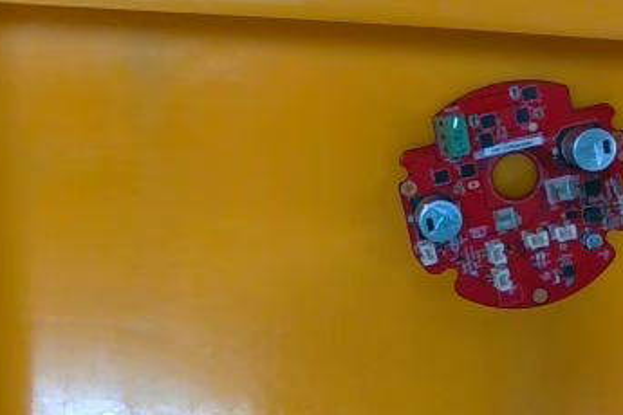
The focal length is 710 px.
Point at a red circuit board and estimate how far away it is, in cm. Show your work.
Position in the image: (515, 192)
Opposite edges: (495, 86), (544, 304)
Span in pixels = √((544 - 495)² + (304 - 86)²) = 223 px
Real span ≈ 9.0 cm
Depth = focal length · real span / span in pixels = 710 · 9.0 / 223 = 28.7 cm
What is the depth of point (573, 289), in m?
0.286
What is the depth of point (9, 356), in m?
0.315
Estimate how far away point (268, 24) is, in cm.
27.1
